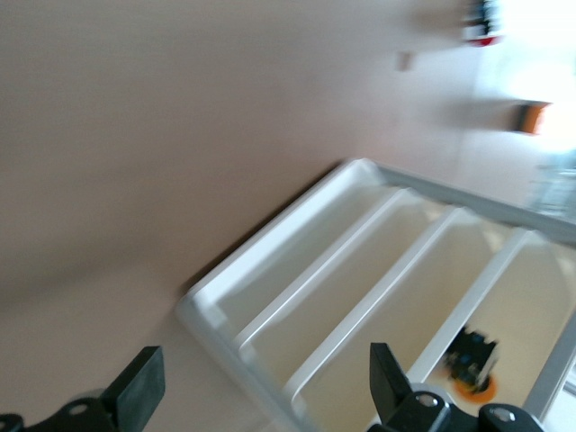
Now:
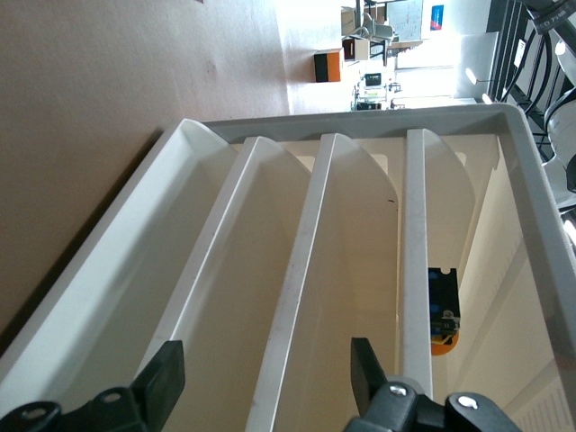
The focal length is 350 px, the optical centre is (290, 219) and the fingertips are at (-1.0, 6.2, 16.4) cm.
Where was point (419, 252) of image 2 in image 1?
[463, 315]
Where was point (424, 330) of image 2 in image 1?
[431, 363]
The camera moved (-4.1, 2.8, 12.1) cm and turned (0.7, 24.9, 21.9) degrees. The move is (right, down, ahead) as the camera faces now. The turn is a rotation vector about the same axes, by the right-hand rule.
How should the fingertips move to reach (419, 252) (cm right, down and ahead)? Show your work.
In image 1: (463, 315)
Lens distortion: small
Without the rotation = (463, 315) rotated by (-0.7, -24.9, -21.9) degrees = (323, 272)
Parallax in x = 323 - 419 = -96 px
Pixels from centre = 323 - 290 = 33 px
Depth = (focal length * move right - pixels from centre * move ahead) / parallax = (350 * (-4.1) - 33 * 12.1) / (-96) = (-1435 - 399.3) / (-96) = -1834.3 / (-96) = 19.1 cm
Right of the camera = (x - centre x) * depth / focal length = (419 - 290) * 19.1 / 350 = 7.0 cm
Down from the camera = (y - centre y) * depth / focal length = (252 - 219) * 19.1 / 350 = 1.8 cm
From the fingertips = (right, down, depth) - fingertips = (7.0, 1.8, 19.1) - (-1.0, 6.2, 16.4) = (8.0, -4.4, 2.7) cm
Between the fingers? no
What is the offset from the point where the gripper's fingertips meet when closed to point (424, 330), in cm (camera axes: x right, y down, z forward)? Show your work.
In image 1: (431, 363)
Lens distortion: small
Without the rotation = (431, 363) rotated by (-0.7, -24.9, -21.9) degrees = (315, 324)
Parallax in x = 315 - 424 = -109 px
Pixels from centre = 315 - 290 = 25 px
Depth = (focal length * move right - pixels from centre * move ahead) / parallax = (350 * (-4.1) - 25 * 12.1) / (-109) = (-1435 - 302.5) / (-109) = -1737.5 / (-109) = 15.9 cm
Right of the camera = (x - centre x) * depth / focal length = (424 - 290) * 15.9 / 350 = 6.1 cm
Down from the camera = (y - centre y) * depth / focal length = (330 - 219) * 15.9 / 350 = 5.0 cm
From the fingertips = (right, down, depth) - fingertips = (6.1, 5.0, 15.9) - (-1.0, 6.2, 16.4) = (7.1, -1.2, -0.5) cm
Between the fingers? no
